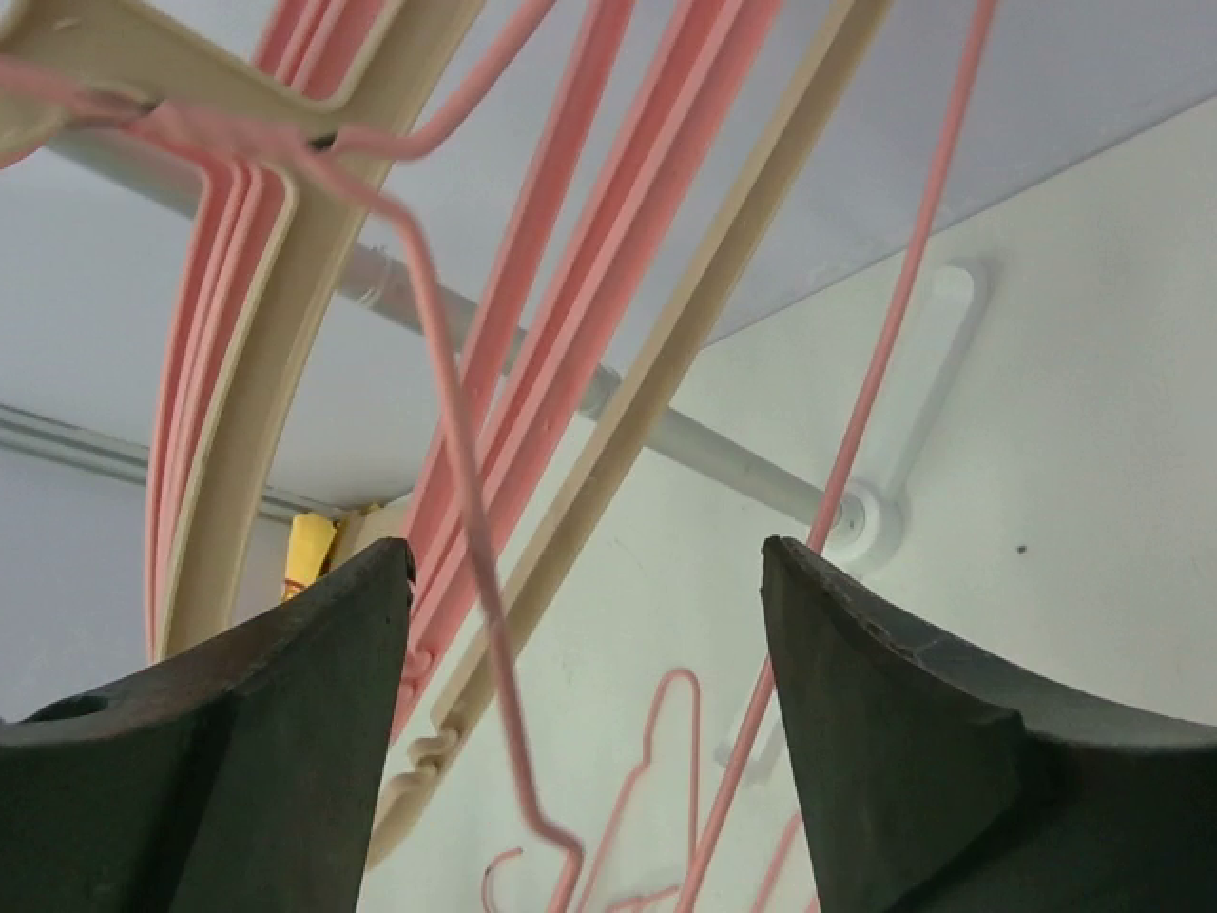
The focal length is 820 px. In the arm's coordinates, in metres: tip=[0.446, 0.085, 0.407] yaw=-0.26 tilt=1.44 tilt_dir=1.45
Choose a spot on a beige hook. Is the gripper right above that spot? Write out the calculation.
Beige hook: pixel (841, 42)
Where the gripper would land: (1152, 767)
Offset right in the image ~ 0.054 m (measured in the arm's xy plane; from this camera angle, the point appears left of the landing spot)
Offset up in the image ~ 0.125 m
Image right, in the arm's axes = (cos(yaw), sin(yaw)) = (cos(-0.26), sin(-0.26)) = (0.966, -0.257)
Image up, in the arm's axes = (-sin(yaw), cos(yaw)) = (0.257, 0.966)
Move = offset right * image right + offset up * image up = 0.054 * (0.966, -0.257) + 0.125 * (0.257, 0.966) = (0.084, 0.107) m
Target = tip + move = (0.446, 0.085) + (0.084, 0.107) = (0.530, 0.192) m
Length of the move = sqrt(0.084**2 + 0.107**2) = 0.136 m
Lined up (within 0.02 m)? 0.136 >= 0.02, so no
